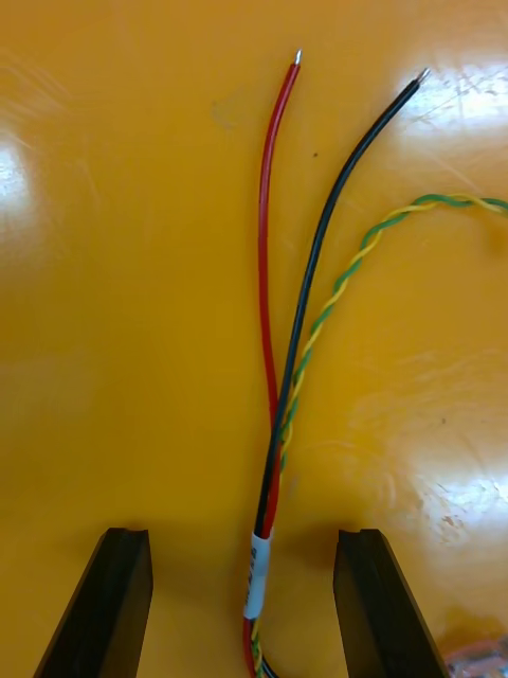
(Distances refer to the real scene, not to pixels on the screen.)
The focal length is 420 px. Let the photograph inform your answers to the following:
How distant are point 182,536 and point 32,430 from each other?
0.045 meters

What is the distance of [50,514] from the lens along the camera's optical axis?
10.1cm

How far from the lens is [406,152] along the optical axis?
0.083 m

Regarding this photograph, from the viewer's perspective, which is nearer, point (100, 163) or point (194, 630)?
point (100, 163)

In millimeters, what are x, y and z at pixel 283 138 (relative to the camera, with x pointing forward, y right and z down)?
(82, 8, -40)

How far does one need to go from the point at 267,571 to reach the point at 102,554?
4.0 centimetres

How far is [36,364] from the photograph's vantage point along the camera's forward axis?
9.2cm

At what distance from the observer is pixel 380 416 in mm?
98

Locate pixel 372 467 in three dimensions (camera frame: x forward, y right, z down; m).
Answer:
(0.101, 0.031, 0.031)

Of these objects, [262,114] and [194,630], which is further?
[194,630]

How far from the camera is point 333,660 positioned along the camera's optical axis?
0.115 m

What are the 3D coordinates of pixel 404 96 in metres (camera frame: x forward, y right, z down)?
(0.080, 0.031, -0.047)

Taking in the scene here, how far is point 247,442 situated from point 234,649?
6.3 centimetres

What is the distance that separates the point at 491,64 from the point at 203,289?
2.80 inches

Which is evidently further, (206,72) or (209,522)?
(209,522)

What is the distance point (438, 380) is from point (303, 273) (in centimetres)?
4.1

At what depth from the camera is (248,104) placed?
0.081 meters

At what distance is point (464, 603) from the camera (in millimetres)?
111

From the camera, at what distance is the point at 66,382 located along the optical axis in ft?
0.307

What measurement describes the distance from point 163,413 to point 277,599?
5.9 centimetres

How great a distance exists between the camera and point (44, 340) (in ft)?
0.299
